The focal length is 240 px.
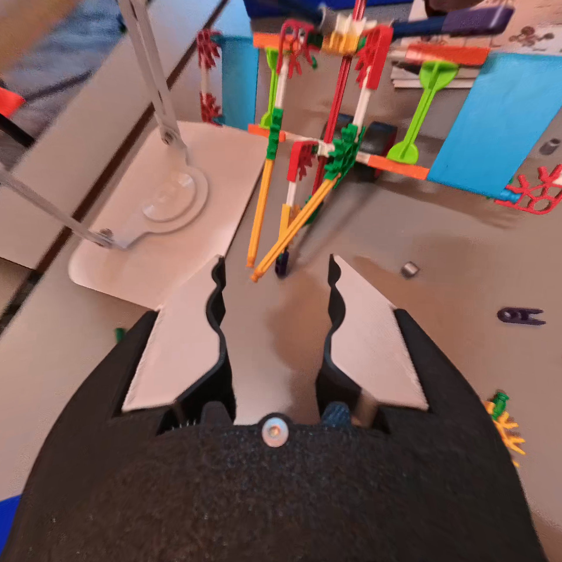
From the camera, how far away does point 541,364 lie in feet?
0.496

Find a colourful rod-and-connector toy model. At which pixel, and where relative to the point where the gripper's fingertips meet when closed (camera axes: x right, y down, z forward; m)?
(340, 152), offset (0.037, -0.065, -0.004)

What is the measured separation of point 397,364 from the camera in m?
0.070

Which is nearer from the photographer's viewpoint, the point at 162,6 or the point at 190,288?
the point at 190,288

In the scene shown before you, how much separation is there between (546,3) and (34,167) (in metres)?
0.627

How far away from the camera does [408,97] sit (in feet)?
0.811

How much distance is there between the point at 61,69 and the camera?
2.200 metres

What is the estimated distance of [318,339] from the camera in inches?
7.15

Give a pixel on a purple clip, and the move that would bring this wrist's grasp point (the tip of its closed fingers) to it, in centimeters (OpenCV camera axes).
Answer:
(520, 316), offset (16.2, 4.0, 0.8)

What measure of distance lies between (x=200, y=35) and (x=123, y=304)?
223mm

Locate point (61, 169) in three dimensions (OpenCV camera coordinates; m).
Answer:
(-0.295, -0.150, 0.316)

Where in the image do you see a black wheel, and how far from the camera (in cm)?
[377,137], 18.9 cm

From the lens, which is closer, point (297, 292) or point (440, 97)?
point (297, 292)

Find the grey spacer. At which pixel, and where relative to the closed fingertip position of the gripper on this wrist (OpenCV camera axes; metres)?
(409, 269), offset (0.097, 0.007, 0.027)

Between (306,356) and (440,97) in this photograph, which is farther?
(440,97)

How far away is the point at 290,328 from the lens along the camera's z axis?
0.188 m

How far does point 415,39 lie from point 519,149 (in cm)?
16.3

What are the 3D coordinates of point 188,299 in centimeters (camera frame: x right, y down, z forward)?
(-3.8, 0.8, 9.6)

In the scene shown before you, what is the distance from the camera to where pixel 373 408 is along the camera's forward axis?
6.2 cm

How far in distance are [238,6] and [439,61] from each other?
439mm

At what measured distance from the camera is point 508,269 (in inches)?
6.84
